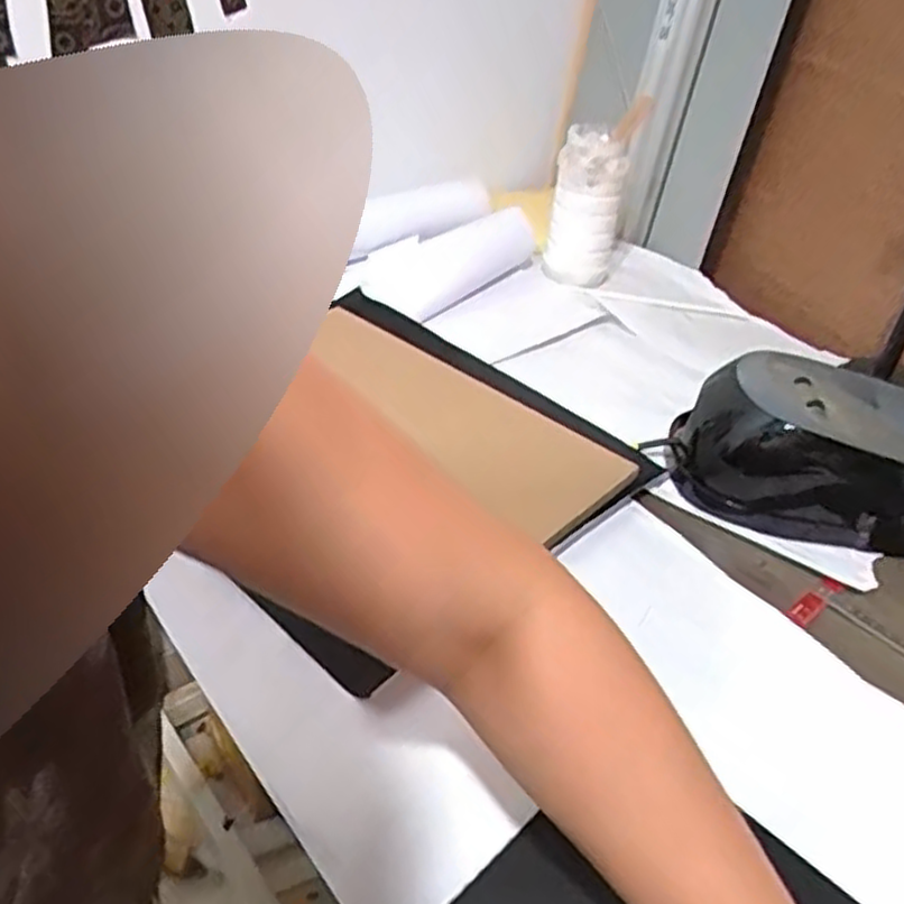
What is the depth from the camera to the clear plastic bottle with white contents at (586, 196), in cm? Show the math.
Edges: (599, 126), (573, 285)
Physical size across the line of sight ~ 18.7 cm
Size in pixels = sqrt((599 - 573)**2 + (285 - 126)**2) = 161 px
Focal length ~ 830 px
Distance from the camera = focal length * physical size / size in pixels = 830 * 18.7 / 161 = 96.4 cm
